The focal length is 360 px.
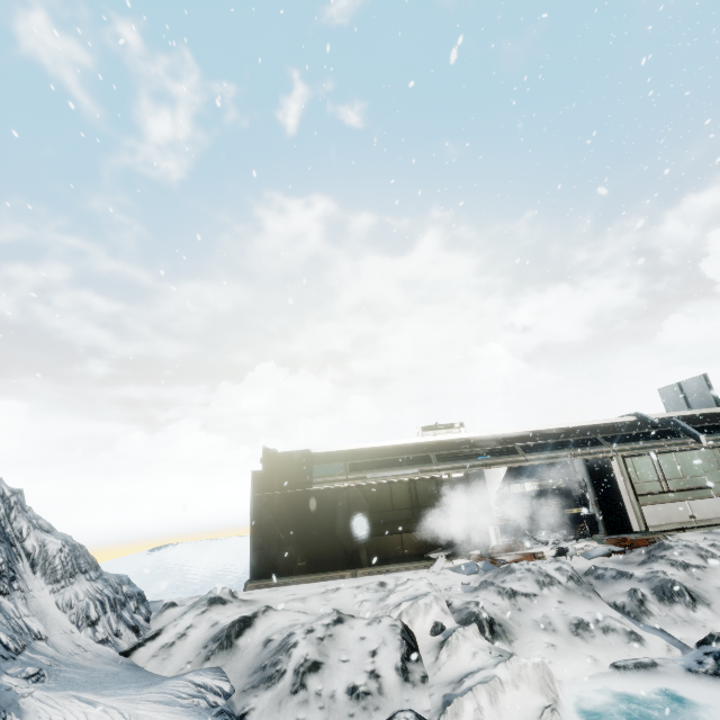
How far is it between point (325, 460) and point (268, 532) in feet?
13.0

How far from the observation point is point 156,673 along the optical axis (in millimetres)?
7324

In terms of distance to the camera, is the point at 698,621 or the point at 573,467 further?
the point at 573,467

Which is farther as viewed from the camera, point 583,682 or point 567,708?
point 583,682

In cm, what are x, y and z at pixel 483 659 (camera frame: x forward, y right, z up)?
(659, 225, -549)

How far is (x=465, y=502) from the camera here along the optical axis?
13.5 metres

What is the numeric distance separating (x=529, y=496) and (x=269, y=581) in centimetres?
1618

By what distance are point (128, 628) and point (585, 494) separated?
14433 mm

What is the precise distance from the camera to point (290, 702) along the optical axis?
19.9 ft

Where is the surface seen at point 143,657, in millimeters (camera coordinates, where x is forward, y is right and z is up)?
(7727, -4648, -6386)

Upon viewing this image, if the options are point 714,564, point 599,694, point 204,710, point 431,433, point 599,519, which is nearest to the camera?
point 204,710

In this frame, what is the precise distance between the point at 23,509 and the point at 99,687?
16.8ft

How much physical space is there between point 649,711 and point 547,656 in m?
1.58

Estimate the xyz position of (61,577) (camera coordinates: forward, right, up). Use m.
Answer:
(8.12, -6.74, -4.91)

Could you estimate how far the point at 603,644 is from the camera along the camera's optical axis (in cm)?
721

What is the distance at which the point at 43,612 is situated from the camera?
292 inches

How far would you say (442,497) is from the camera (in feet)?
43.9

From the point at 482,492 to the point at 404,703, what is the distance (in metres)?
8.24

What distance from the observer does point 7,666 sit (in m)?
5.81

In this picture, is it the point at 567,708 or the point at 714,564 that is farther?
the point at 714,564

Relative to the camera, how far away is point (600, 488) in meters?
13.7

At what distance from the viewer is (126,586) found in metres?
9.47

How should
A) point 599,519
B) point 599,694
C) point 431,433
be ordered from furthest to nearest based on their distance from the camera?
point 431,433
point 599,519
point 599,694
